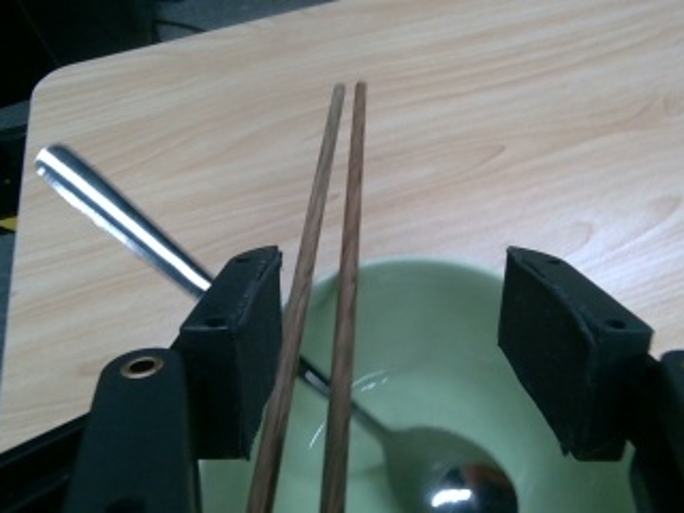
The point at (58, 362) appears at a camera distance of 21.9 cm.
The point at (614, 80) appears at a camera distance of 28.1 cm.
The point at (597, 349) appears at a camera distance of 6.9 cm.
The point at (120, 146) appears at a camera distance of 28.7 cm.
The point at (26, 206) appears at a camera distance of 27.0 cm.
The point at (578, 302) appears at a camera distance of 7.7 cm.
